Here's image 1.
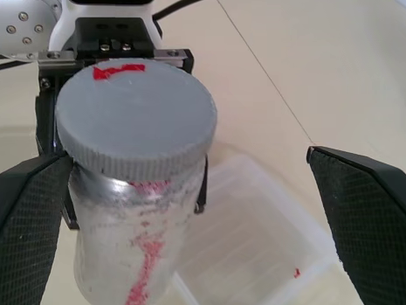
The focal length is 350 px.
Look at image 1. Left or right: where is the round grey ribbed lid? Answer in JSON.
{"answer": "left"}
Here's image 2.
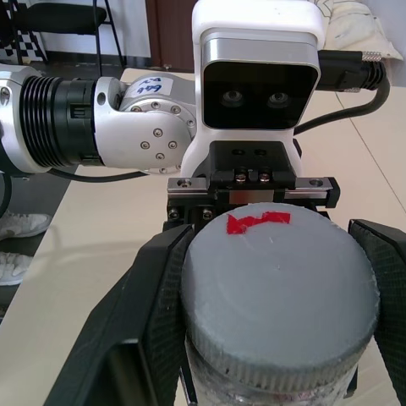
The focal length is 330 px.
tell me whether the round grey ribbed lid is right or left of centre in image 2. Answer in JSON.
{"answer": "right"}
